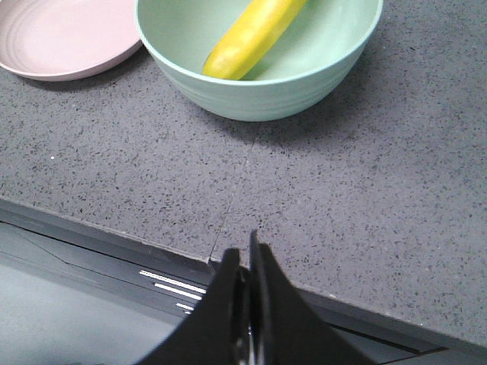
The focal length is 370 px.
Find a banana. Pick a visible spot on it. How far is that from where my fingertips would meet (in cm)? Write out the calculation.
Where the fingertips would meet: at (250, 276), depth ≈ 11.7 cm
Banana: at (264, 20), depth ≈ 33.5 cm
Ahead = object depth - fingertip depth = 33.5 - 11.7 = 21.8 cm
Right of the fingertips ≈ 1.8 cm
Down from the fingertips ≈ -16.8 cm
Straight-line distance = √(ahead² + right² + down²) = √(21.8² + 1.8² + (-16.8)²) = 27.6 cm
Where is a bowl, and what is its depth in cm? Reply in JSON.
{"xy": [322, 45], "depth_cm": 37.1}
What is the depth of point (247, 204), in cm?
31.4
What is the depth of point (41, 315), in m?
1.009
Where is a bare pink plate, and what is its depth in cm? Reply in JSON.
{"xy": [53, 39], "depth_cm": 42.3}
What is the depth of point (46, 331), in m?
0.992
